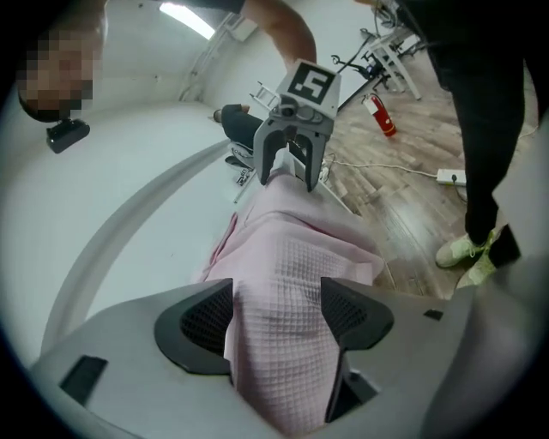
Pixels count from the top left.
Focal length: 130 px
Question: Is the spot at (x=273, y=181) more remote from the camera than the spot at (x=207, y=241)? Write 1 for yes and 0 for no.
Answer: 0

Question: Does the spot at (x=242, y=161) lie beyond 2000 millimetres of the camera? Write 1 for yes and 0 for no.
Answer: 0

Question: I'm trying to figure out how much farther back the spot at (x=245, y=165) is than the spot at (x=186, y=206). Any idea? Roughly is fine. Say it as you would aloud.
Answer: two hundred forty-two millimetres

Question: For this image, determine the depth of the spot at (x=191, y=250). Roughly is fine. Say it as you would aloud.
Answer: eight hundred sixty-three millimetres

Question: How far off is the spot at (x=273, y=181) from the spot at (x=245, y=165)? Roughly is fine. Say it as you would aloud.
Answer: one thousand one hundred ninety-eight millimetres

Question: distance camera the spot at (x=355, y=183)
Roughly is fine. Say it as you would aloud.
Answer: one thousand three millimetres

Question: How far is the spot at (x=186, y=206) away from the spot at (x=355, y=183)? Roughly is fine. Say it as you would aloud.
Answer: one thousand five hundred five millimetres

